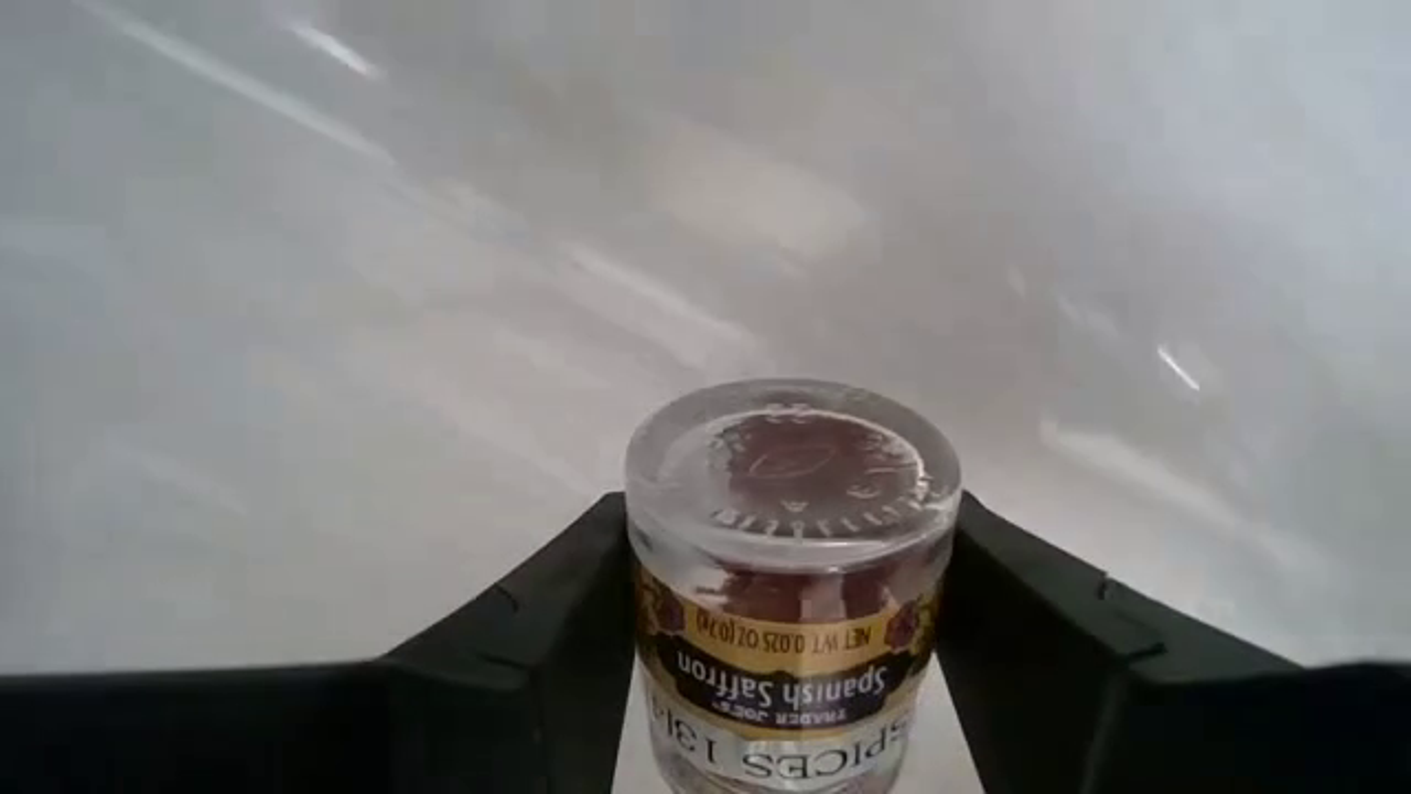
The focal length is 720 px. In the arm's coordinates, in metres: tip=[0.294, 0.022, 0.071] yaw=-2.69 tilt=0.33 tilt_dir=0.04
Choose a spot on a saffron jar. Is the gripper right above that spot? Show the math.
Saffron jar: at (788, 578)
Where the gripper would land: (785, 521)
Gap right in the picture ≈ 0.007 m
Gap up in the picture ≈ 0.009 m (measured in the arm's xy plane; from this camera angle, the point appears below the landing spot)
Picture right, in the arm's axes = (cos(yaw), sin(yaw)) = (cos(-2.69), sin(-2.69)) = (-0.900, -0.436)
Picture up, in the arm's axes = (-sin(yaw), cos(yaw)) = (0.436, -0.900)
Move = gap right × picture right + gap up × picture up = 0.007 × (-0.900, -0.436) + 0.009 × (0.436, -0.900) = (-0.002, -0.011) m
Goal = tip + move = (0.294, 0.022) + (-0.002, -0.011) = (0.292, 0.011) m
Distance to move = √((-0.002)² + (-0.011)²) = 0.011 m
Lined up (within 0.02 m)? 0.011 < 0.02, so yes
